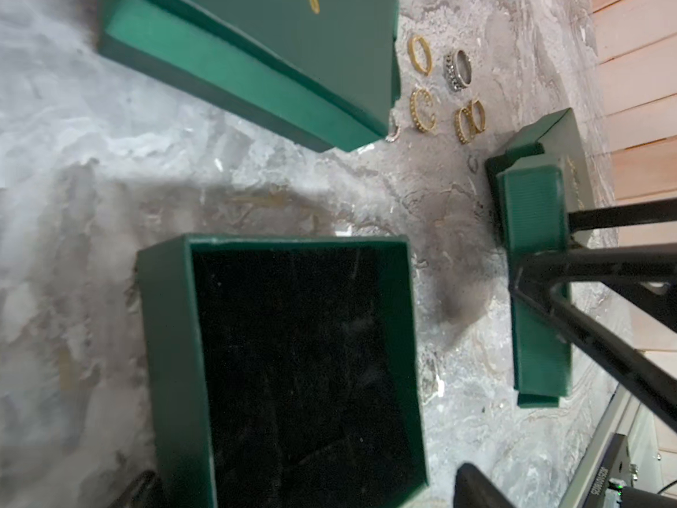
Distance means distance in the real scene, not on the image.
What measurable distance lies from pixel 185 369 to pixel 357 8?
0.356 ft

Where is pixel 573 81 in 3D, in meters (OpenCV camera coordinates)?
(0.247, -0.171, 0.439)

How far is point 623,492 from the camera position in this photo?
375 millimetres

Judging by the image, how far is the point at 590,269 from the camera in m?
0.14

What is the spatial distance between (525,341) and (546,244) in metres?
0.04

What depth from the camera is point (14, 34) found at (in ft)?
0.28

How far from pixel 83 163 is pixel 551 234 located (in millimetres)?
155

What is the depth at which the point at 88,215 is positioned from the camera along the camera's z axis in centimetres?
9.2

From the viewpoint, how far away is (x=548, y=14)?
0.39 meters

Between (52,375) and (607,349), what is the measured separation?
0.548ft

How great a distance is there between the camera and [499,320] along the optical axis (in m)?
0.26

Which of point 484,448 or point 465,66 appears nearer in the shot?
point 484,448

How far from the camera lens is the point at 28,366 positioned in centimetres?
8.1

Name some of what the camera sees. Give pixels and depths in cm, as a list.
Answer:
- lift-off lid box (305, 358): 12.9 cm

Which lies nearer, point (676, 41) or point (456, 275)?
point (456, 275)

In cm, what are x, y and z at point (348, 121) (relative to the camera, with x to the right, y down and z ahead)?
(0.2, -3.8, 12.1)

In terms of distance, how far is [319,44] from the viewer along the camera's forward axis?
107mm

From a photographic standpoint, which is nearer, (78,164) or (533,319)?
(78,164)
